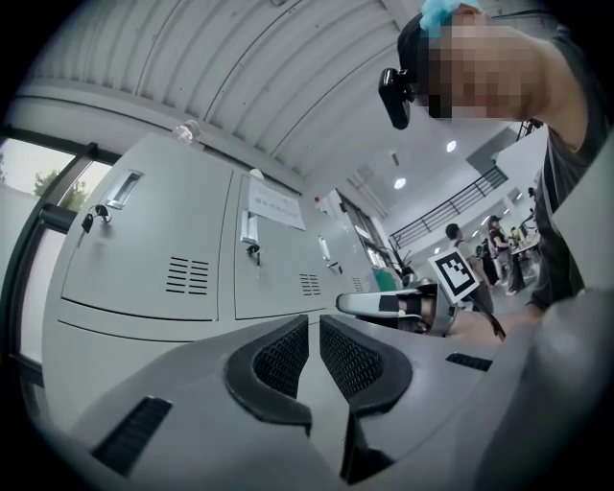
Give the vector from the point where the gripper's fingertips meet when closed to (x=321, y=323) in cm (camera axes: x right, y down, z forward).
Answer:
(0.0, 0.6, -0.8)

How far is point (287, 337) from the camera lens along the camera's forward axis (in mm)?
80

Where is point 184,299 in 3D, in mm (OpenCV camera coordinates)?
(-198, 86, 177)

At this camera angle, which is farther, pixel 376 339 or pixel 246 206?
pixel 246 206

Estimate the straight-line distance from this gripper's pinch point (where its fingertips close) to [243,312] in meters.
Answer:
0.197

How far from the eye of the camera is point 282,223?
0.443 meters

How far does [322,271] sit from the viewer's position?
1.532 feet

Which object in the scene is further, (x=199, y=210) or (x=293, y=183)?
(x=293, y=183)

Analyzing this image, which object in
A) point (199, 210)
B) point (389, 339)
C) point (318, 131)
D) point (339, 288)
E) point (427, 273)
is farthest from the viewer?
point (318, 131)

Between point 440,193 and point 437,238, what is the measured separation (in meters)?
1.750

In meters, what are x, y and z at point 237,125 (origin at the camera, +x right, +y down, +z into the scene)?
(-0.658, -1.071, 0.995)

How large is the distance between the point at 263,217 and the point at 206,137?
115.0cm

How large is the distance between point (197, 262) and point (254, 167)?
51.78 inches

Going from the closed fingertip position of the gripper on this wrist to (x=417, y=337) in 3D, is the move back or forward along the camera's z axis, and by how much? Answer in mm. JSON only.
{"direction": "back", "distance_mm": 48}

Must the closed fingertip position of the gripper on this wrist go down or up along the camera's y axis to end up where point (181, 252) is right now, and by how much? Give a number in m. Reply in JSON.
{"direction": "up", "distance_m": 0.040}

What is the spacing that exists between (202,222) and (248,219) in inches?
4.61

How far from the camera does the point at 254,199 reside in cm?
40.3

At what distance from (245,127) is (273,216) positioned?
49.09 inches

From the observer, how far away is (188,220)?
23.6 centimetres

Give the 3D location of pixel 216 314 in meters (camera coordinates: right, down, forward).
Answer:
(-0.157, 0.115, 0.203)

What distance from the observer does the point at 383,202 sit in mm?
5217

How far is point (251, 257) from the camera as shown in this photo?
12.16 inches

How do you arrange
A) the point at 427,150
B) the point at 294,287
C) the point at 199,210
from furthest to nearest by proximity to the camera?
the point at 427,150 → the point at 294,287 → the point at 199,210

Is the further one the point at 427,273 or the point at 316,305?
the point at 316,305

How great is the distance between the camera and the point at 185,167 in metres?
0.273

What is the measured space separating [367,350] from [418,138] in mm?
5070

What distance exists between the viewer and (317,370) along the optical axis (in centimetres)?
26.9
